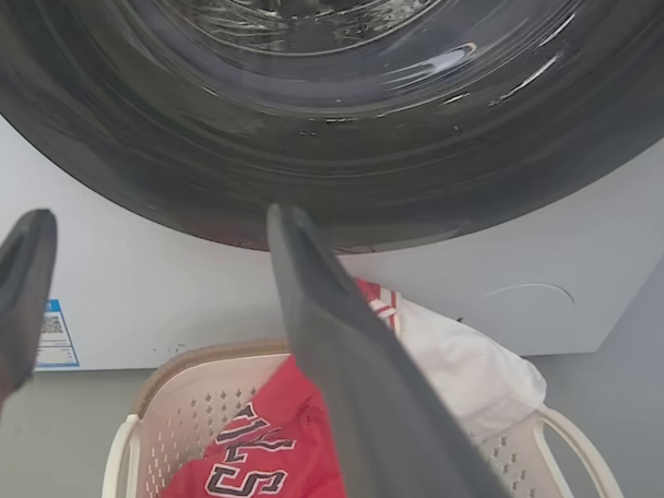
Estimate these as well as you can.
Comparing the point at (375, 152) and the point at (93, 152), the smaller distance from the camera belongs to the point at (93, 152).
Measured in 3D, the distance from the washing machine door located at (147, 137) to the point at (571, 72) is 26.2 centimetres.
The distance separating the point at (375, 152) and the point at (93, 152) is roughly 18.5 centimetres.
